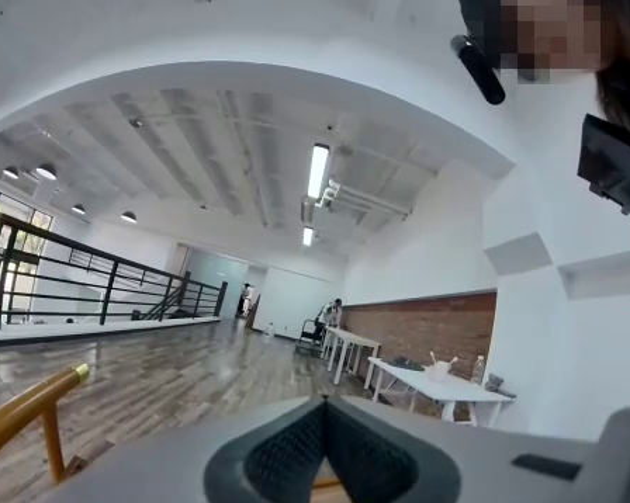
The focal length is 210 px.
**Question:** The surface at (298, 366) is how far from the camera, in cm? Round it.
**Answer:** Approximately 336 cm.

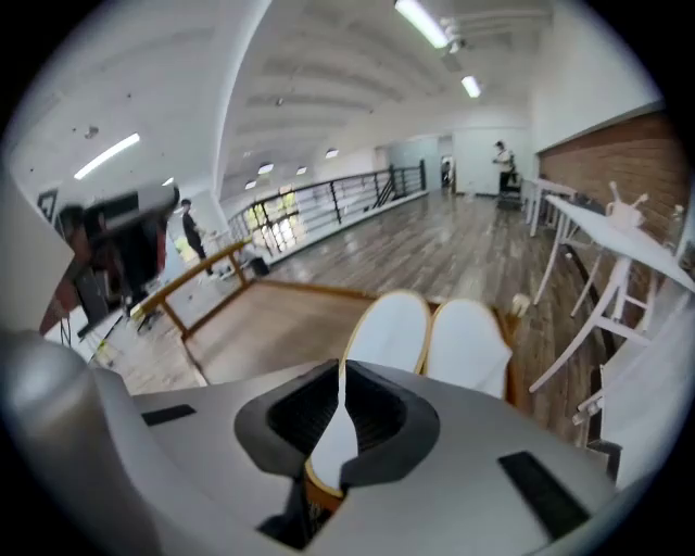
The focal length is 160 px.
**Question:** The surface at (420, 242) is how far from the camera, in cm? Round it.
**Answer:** Approximately 202 cm.

